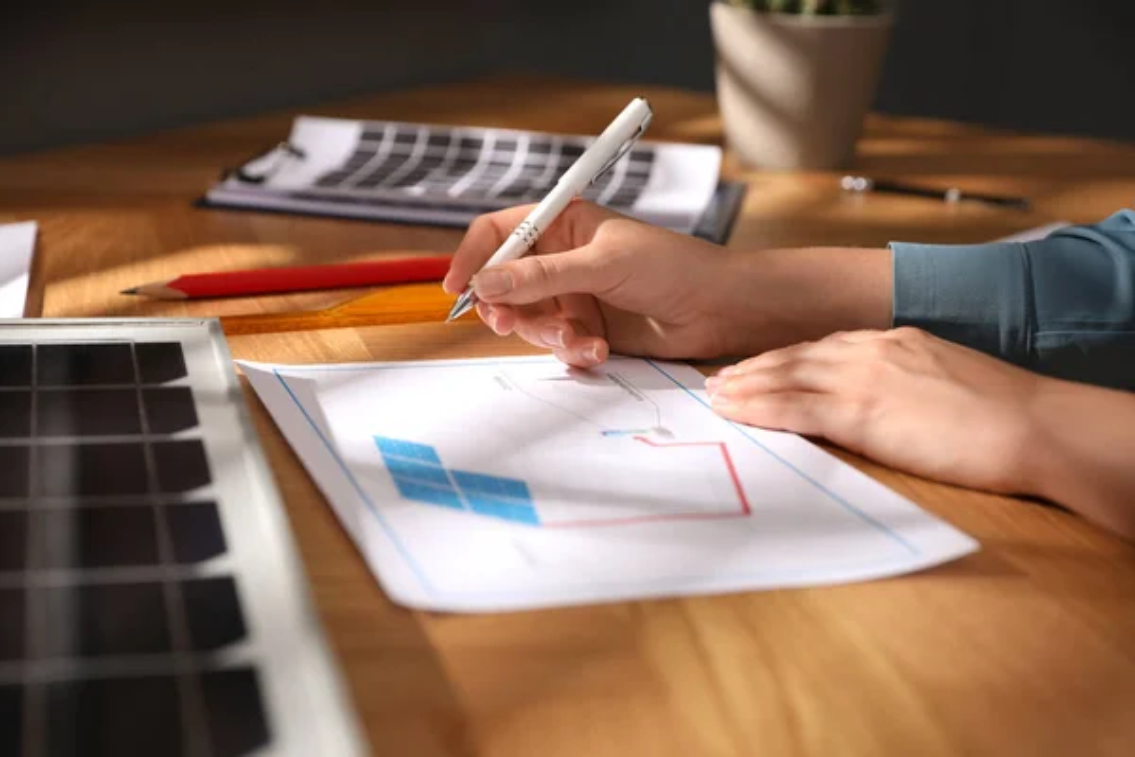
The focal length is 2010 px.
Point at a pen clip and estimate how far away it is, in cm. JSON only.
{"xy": [625, 146], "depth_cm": 98.1}
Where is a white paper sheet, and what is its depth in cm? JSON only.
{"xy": [581, 487], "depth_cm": 78.8}
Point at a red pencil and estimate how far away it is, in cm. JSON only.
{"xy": [297, 279], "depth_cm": 101.9}
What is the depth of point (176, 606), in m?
0.667
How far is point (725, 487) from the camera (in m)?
0.795
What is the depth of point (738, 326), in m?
0.952
